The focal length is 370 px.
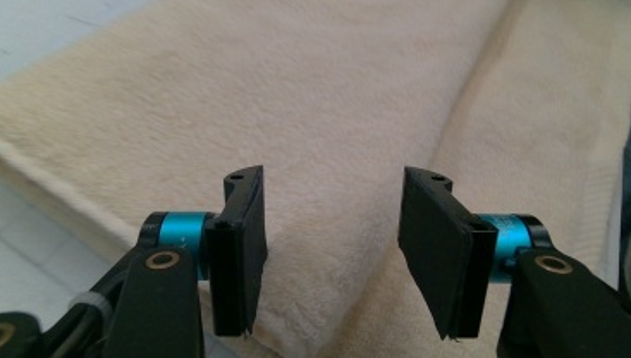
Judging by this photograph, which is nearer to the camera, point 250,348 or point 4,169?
point 250,348

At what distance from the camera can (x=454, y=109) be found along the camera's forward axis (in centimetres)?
20.8

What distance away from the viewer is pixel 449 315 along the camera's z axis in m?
0.08

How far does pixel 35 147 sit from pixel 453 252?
0.14 m

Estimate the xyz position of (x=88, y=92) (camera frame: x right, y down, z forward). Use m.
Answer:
(-0.102, -0.039, 0.162)

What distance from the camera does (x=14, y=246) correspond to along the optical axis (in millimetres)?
134

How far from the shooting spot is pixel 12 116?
0.14 meters

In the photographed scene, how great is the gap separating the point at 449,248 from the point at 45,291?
0.443 ft

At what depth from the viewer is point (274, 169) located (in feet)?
0.53

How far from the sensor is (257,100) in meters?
0.18

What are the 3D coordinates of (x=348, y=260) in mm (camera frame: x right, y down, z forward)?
(11, 28, 128)

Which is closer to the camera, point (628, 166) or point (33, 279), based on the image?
point (33, 279)

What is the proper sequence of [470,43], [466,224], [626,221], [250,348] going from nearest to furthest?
[466,224] < [250,348] < [470,43] < [626,221]

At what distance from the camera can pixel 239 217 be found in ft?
0.24

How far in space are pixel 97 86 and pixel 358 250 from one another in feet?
0.45

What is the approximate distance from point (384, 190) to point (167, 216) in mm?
103

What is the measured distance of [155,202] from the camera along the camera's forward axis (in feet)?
0.42

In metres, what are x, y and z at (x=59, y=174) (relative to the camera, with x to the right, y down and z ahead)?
(-0.089, -0.002, 0.124)

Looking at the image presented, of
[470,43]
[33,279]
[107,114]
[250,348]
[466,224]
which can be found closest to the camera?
[466,224]

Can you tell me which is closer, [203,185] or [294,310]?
[294,310]

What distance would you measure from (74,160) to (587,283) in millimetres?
151

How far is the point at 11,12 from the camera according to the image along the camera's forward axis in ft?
0.71

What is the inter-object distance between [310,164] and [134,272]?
0.356 ft
